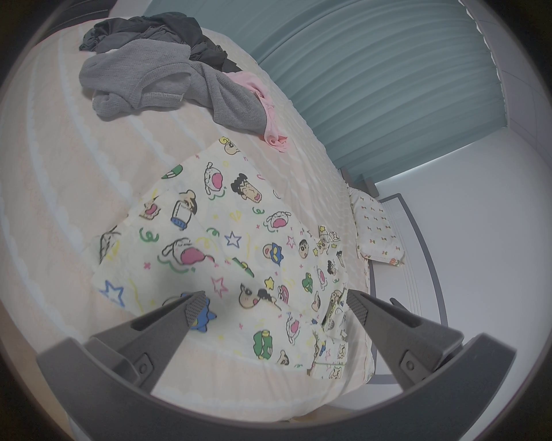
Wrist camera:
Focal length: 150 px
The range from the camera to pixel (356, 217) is thirty-nine inches.
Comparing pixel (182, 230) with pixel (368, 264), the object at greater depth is pixel (368, 264).
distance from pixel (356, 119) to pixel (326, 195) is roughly forty inches
